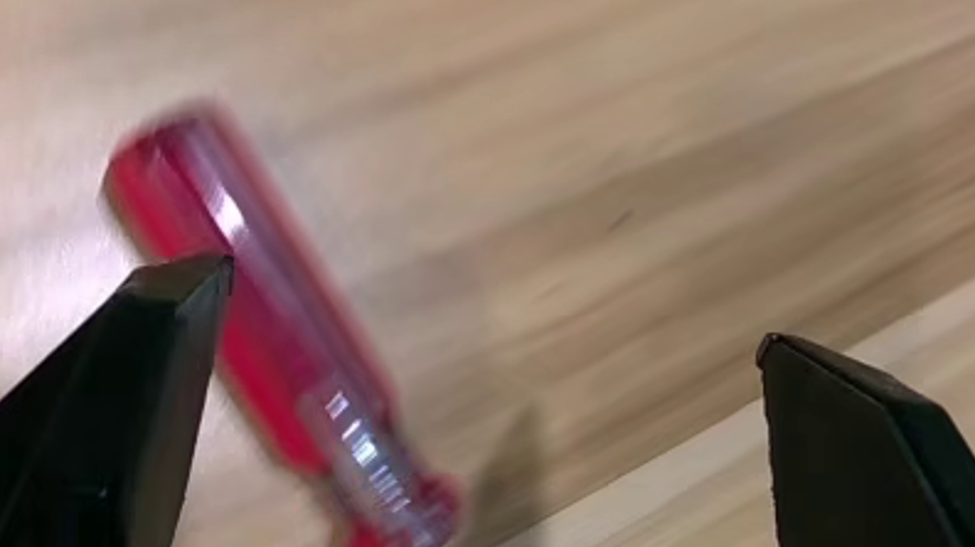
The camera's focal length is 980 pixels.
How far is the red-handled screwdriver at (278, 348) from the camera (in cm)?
16.7
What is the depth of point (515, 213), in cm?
19.4
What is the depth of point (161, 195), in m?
0.16
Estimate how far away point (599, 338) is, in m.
0.19
